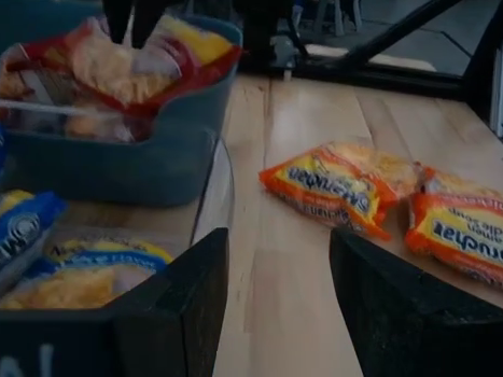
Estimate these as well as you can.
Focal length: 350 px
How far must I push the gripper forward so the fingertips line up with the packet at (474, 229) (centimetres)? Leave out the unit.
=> 15.8
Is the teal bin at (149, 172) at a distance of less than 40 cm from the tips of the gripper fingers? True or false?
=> True
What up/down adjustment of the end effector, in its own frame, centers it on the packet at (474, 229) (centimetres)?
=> 7.5 down
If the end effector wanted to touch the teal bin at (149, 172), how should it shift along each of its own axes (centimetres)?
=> 9.2 to the left, 2.7 down, 16.2 forward
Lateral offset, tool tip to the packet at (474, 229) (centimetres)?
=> 17.0 to the right
